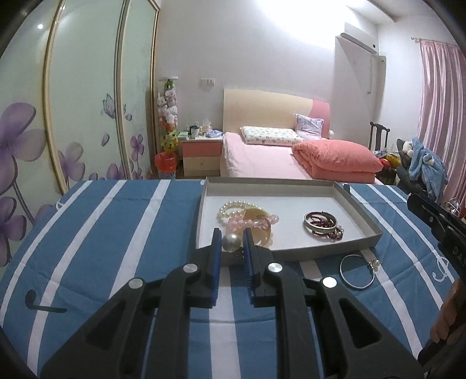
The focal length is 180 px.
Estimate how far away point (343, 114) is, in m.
2.159
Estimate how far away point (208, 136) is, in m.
1.953
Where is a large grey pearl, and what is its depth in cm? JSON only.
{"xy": [230, 242], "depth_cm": 11.5}
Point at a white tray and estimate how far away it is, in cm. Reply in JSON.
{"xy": [288, 199], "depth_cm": 38.8}
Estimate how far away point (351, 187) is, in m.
0.464
